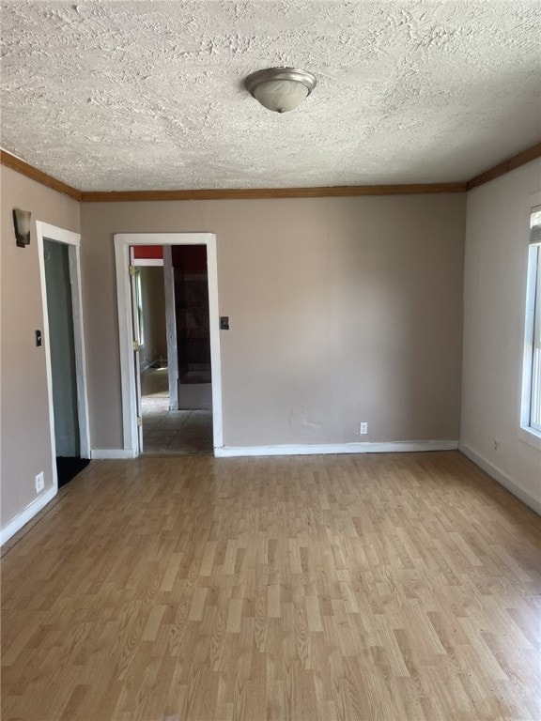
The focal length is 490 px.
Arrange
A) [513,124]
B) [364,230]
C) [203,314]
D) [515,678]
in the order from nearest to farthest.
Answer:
[515,678]
[513,124]
[364,230]
[203,314]

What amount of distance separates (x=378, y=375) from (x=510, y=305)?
4.33 feet

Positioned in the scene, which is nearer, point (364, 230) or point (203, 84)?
point (203, 84)

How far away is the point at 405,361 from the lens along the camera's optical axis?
4.50 meters

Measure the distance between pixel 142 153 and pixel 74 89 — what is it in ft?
3.26

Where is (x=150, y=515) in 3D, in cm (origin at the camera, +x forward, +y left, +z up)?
(339, 83, -108)

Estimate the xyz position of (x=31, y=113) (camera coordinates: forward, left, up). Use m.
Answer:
(2.41, 1.18, 1.22)

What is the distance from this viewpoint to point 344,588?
250cm

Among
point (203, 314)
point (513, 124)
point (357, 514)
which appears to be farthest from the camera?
point (203, 314)

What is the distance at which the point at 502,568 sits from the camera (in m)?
2.65

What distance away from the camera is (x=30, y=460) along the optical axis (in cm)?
335

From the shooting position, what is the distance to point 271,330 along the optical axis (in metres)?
4.47

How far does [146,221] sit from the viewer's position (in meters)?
4.38

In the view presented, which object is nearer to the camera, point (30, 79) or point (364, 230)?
point (30, 79)

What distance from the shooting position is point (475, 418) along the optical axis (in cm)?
425

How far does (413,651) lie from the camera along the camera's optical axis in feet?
6.71

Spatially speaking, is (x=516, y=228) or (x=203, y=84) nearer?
(x=203, y=84)

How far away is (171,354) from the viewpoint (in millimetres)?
6598

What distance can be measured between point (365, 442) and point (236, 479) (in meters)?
1.33

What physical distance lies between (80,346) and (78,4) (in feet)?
10.7

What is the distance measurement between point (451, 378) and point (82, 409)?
3425mm

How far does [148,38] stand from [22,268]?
2036 mm

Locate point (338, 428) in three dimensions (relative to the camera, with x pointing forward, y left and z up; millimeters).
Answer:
(4586, -641, -641)
